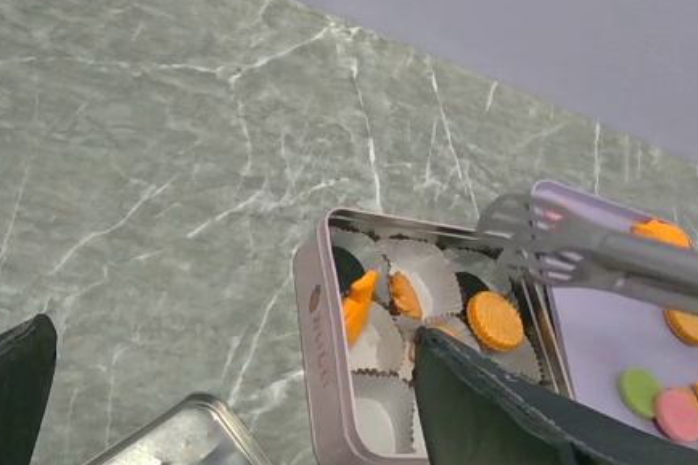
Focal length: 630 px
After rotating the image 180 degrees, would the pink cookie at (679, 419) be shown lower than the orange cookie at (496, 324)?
no
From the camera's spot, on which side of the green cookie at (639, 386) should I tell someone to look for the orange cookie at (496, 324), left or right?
left
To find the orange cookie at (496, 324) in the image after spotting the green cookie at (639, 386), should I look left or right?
left
